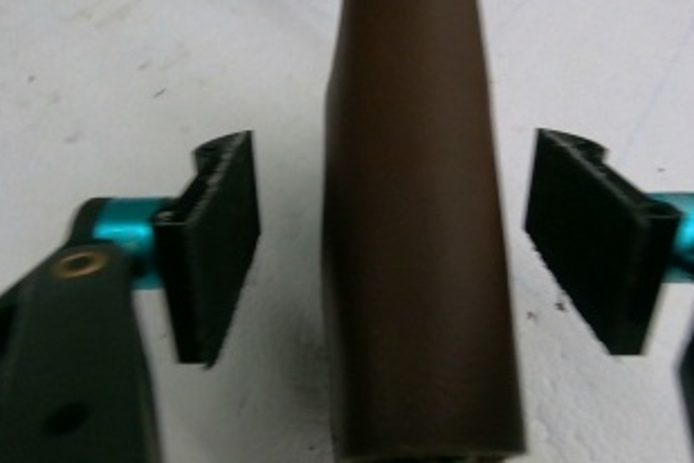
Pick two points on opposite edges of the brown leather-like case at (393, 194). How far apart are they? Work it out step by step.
Actual size ~ 3.3 cm
Edges: (326, 199), (496, 187)
Apparent size = sqrt((496 - 326)**2 + (199 - 187)**2) = 170 px
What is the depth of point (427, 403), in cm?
7.2
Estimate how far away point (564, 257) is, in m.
0.097
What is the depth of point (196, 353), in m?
0.079
